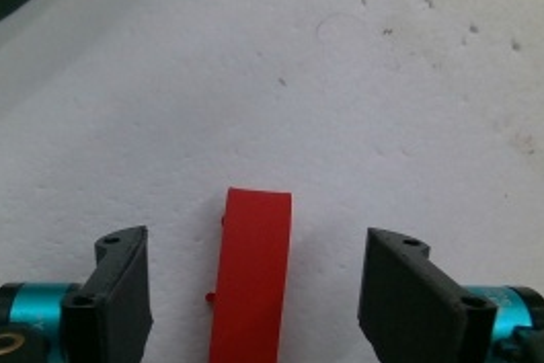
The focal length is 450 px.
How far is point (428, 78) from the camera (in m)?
0.136
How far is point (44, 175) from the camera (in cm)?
12.5
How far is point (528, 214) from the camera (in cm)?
13.2
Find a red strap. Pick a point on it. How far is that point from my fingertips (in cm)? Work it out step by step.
Where the fingertips would meet: pixel (251, 269), depth ~ 11.4 cm
Red strap: pixel (257, 224), depth ~ 11.4 cm
Forward = object depth - fingertip depth = 11.4 - 11.4 = 0.0 cm
Right of the fingertips ~ 0.2 cm
Down from the fingertips ~ -1.1 cm
Straight-line distance = sqrt(forward**2 + right**2 + down**2) = sqrt(0.0**2 + 0.2**2 + (-1.1)**2) = 1.1 cm
